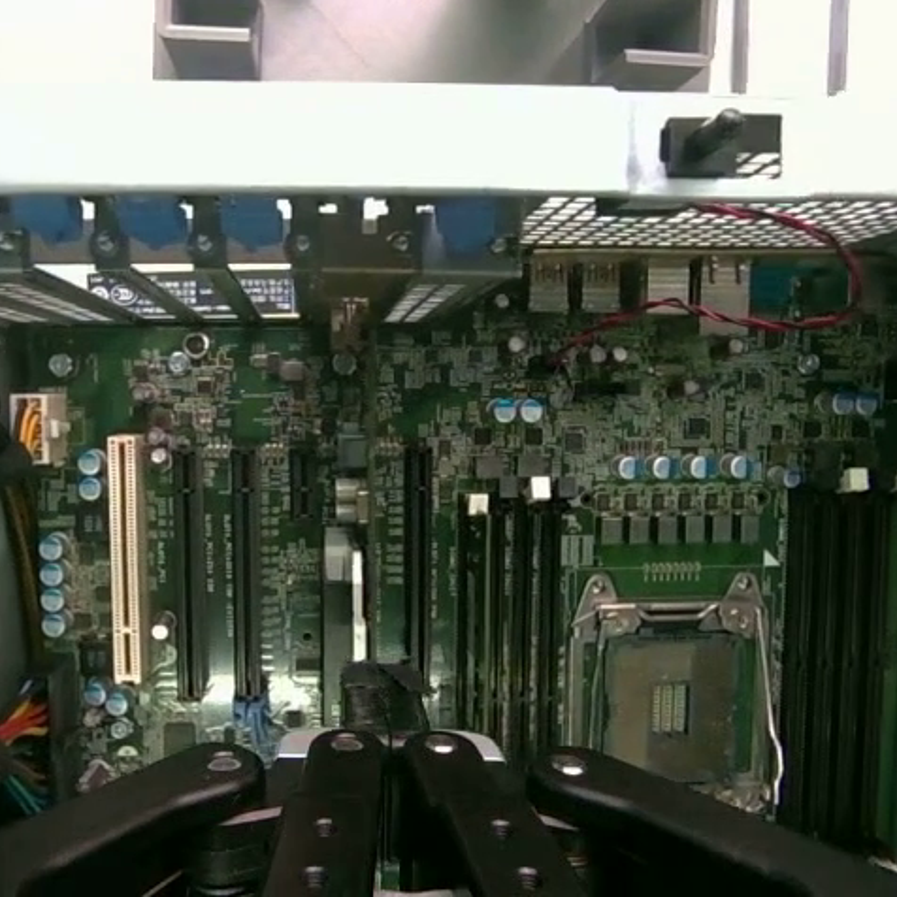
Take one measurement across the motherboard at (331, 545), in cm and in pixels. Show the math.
Real size ≈ 27.3 cm
Opposite edges: (42, 540), (790, 554)
Size in the image = √((790 - 42)² + (554 - 540)²) = 748 px
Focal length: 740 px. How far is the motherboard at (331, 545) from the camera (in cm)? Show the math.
Depth = focal length × real size / size in the image = 740 × 27.3 / 748 = 27.0 cm
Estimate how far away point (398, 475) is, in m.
0.27
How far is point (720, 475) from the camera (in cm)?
27.2
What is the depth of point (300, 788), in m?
0.09
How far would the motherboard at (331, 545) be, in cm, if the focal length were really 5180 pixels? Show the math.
Depth = focal length × real size / size in the image = 5180 × 27.3 / 748 = 189.1 cm
